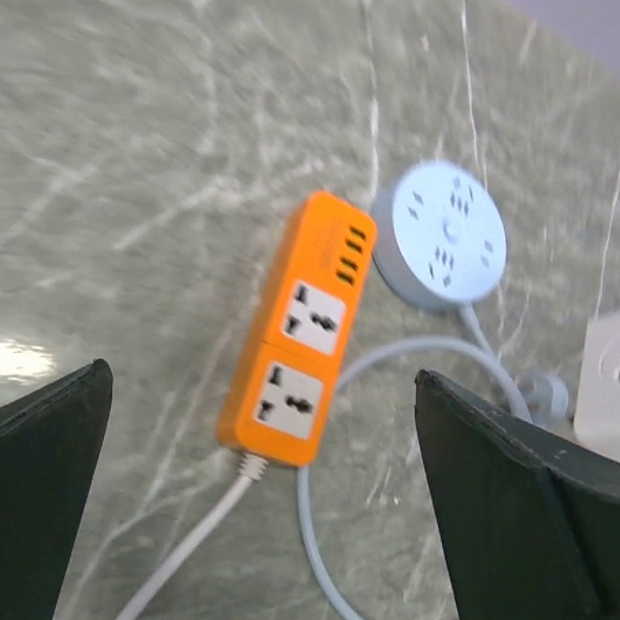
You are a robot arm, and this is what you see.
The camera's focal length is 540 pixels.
If the orange power strip is pushed straight away from the round blue socket, which way does the orange power strip slide in the image, right or left?
left
Pushing the orange power strip in a straight line until it touches the round blue socket: which way does the orange power strip travel in the camera's view, left or right?
right
With image rows numbered from the top starting at zero, is the row number of the orange power strip larger than that of the round blue socket?
yes
Measuring distance in pixels from the image's bottom edge, which of the orange power strip or the round blue socket is farther?
the round blue socket
